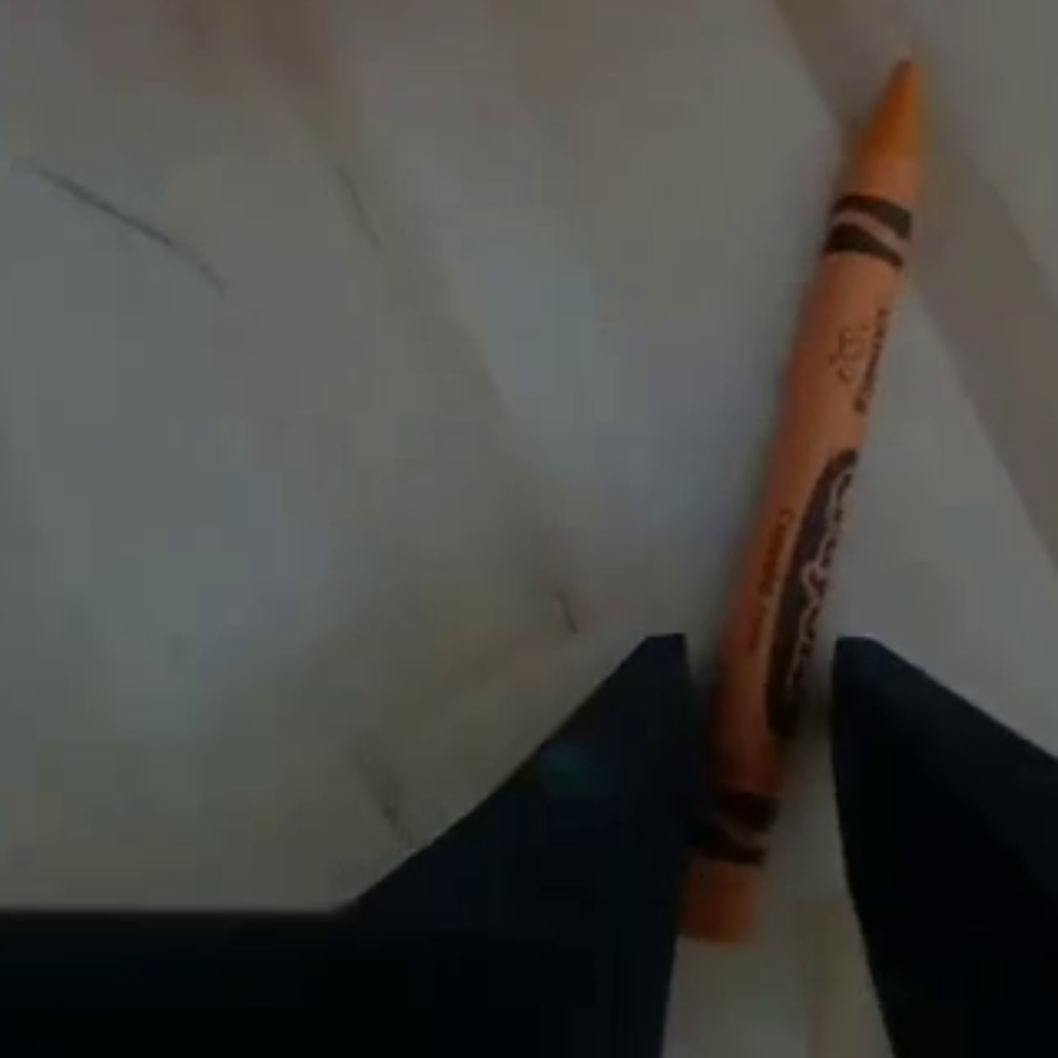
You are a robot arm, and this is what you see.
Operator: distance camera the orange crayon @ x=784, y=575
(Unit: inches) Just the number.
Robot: 4.0
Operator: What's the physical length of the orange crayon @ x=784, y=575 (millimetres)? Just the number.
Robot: 89
